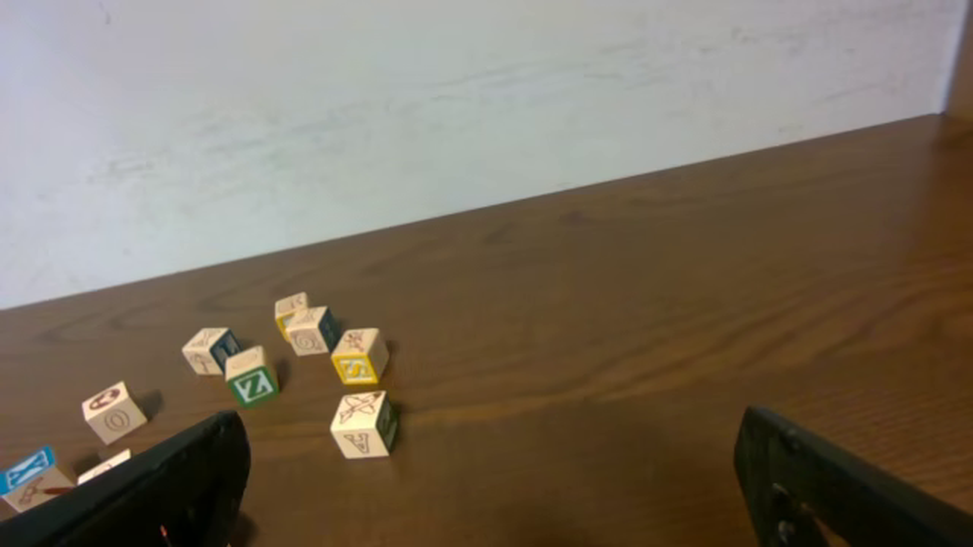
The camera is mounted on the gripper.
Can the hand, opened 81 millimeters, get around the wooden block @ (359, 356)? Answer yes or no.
yes
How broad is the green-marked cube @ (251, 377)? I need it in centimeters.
Something like 3.2 centimeters.
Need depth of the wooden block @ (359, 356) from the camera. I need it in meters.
Roughly 0.366 meters.
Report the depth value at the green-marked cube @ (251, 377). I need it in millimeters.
It's 370 millimeters away.
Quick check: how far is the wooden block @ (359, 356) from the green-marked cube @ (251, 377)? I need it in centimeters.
Approximately 8.4 centimeters.
